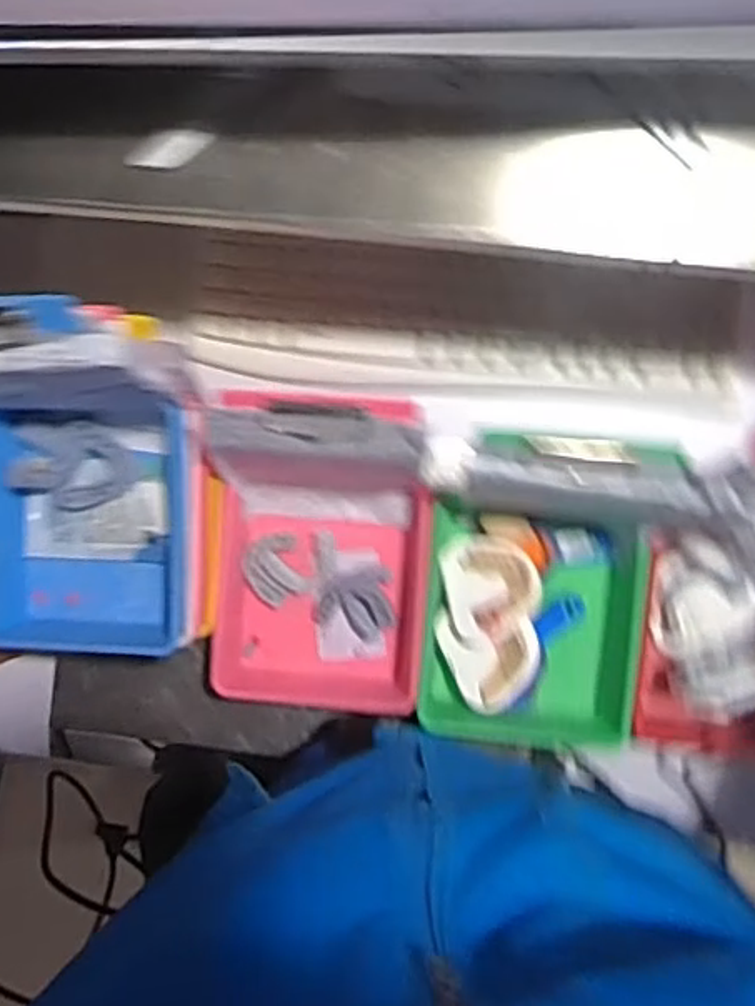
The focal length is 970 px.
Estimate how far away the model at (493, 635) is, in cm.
71.5
